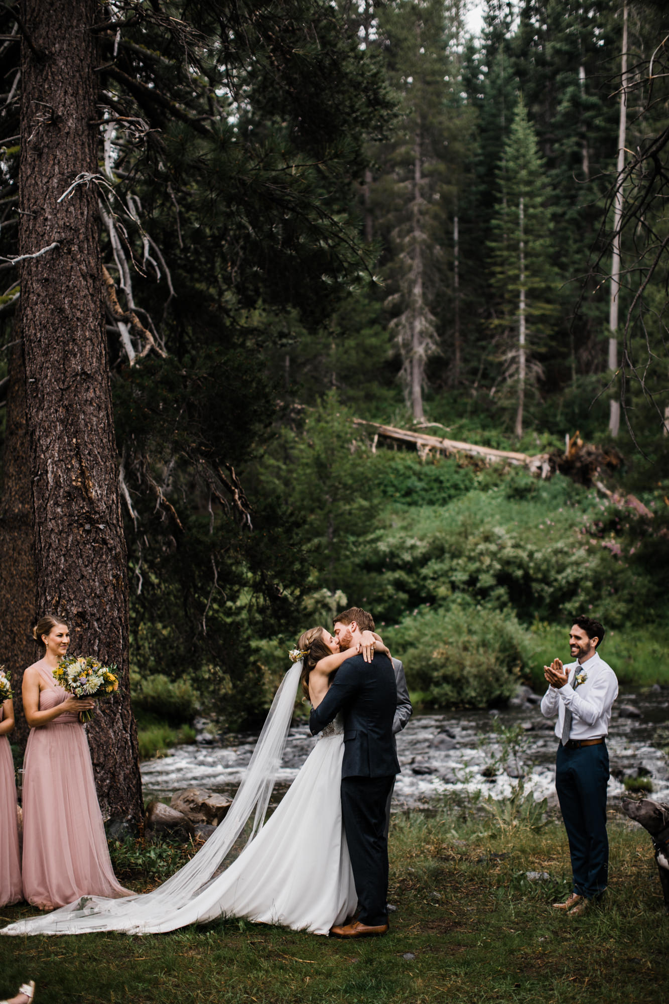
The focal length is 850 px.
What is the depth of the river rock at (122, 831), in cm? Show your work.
Edges: (105, 829), (137, 829)
Actual span ~ 26.9 cm
Span in the image = 137 - 105 = 32 px
Distance = focal length * actual span / span in the image = 850 * 26.9 / 32 = 714.5 cm
